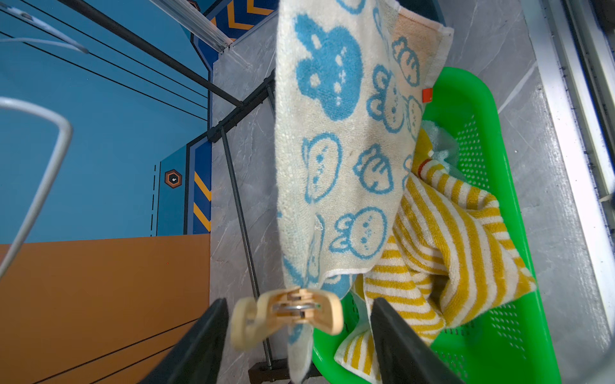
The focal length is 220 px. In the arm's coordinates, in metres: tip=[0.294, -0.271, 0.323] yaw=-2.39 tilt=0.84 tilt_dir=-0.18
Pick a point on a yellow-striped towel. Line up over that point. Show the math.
Yellow-striped towel: pixel (449, 269)
Where the gripper would land: (301, 310)
Gap right in the picture ≈ 0.055 m
Gap up in the picture ≈ -0.003 m
Picture right, in the arm's axes = (cos(yaw), sin(yaw)) = (cos(-2.39), sin(-2.39)) = (-0.731, -0.683)
Picture up, in the arm's axes = (-sin(yaw), cos(yaw)) = (0.683, -0.731)
Move = gap right × picture right + gap up × picture up = 0.055 × (-0.731, -0.683) + (-0.003) × (0.683, -0.731) = (-0.042, -0.035) m
Target = tip + move = (0.294, -0.271) + (-0.042, -0.035) = (0.252, -0.306) m
Distance to move = √((-0.042)² + (-0.035)²) = 0.055 m
Lined up before moving (within 0.02 m)? 0.055 ≥ 0.02, so no
